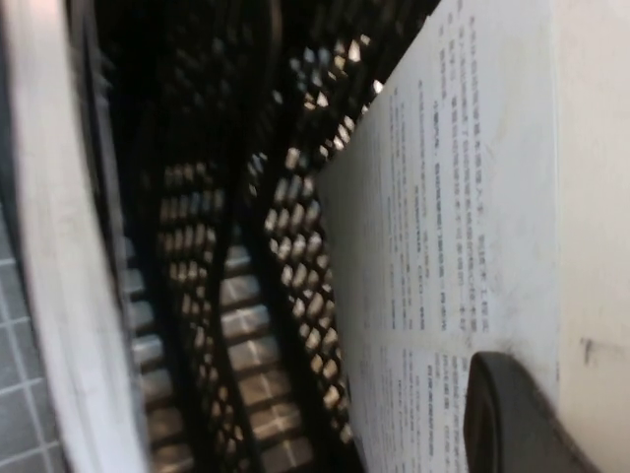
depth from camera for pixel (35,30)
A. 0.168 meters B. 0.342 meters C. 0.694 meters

A

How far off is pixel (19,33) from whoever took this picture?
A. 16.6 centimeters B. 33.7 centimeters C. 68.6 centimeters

A

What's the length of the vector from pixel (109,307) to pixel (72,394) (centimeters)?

2.2 centimeters.

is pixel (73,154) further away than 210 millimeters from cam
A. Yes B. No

B

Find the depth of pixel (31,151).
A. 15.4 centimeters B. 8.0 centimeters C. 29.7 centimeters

A

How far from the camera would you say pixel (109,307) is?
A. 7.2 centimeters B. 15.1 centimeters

B

